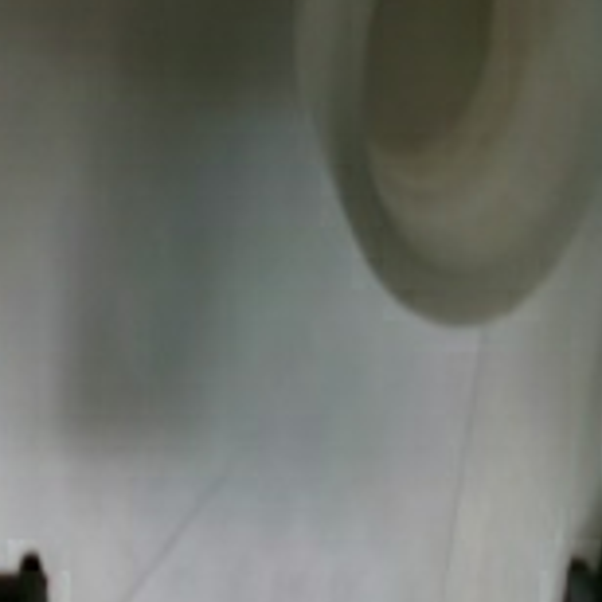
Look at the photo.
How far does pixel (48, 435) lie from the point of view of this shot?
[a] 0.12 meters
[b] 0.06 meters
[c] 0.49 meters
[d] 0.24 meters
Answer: a
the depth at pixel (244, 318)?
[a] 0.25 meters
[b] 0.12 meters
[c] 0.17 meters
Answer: b
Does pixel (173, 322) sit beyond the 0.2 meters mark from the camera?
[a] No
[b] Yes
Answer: a
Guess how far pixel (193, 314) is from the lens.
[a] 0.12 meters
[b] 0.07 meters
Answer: a
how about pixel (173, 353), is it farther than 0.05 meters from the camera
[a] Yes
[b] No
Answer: a
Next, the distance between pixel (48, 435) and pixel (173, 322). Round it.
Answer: 0.03 meters
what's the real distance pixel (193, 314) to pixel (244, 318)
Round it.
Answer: 0.01 meters
